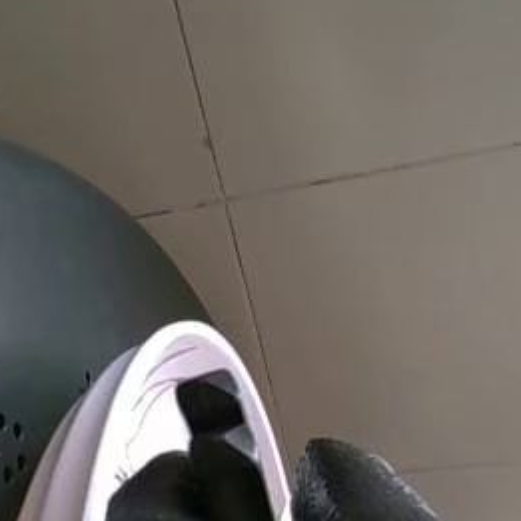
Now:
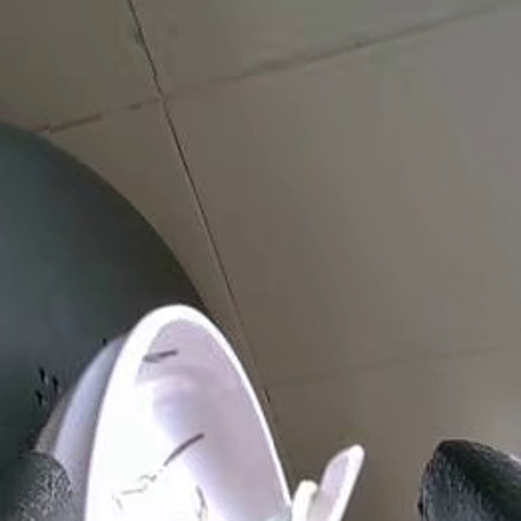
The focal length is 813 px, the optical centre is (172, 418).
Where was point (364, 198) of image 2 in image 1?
[399, 305]
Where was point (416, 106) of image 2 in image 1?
[449, 226]
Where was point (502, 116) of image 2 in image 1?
out of view
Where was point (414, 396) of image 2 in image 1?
[439, 503]
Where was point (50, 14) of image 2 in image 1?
[137, 120]
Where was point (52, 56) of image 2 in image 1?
[135, 155]
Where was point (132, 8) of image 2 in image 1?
[207, 121]
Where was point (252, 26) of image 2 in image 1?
[308, 145]
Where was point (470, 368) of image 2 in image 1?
[494, 480]
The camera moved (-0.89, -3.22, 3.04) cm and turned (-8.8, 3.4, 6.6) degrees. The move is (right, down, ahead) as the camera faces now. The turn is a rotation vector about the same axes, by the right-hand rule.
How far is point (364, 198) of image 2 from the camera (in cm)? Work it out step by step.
Same point in image 1: (399, 305)
Lens distortion: small
Corrected for the turn = (399, 305) rotated by (8.8, -3.4, -6.6) degrees = (333, 153)
Disparity in y = 153 − 198 = -45 px
Pixels from centre = 153 − 418 = -265 px
Depth = (focal length × move down − pixels from centre × move ahead) ÷ disparity = (813 × (-3.22) − (-265) × 3.04) ÷ (-45) = (-2617.86 − (-805.6)) ÷ (-45) = -1812.26 ÷ (-45) = 40.3 cm
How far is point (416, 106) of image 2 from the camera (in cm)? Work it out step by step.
Same point in image 1: (449, 226)
Lens distortion: small
Corrected for the turn = (449, 226) rotated by (8.8, -3.4, -6.6) degrees = (377, 64)
Disparity in y = 64 − 106 = -42 px
Pixels from centre = 64 − 418 = -354 px
Depth = (focal length × move down − pixels from centre × move ahead) ÷ disparity = (813 × (-3.22) − (-354) × 3.04) ÷ (-42) = (-2617.86 − (-1076.16)) ÷ (-42) = -1541.7 ÷ (-42) = 36.7 cm
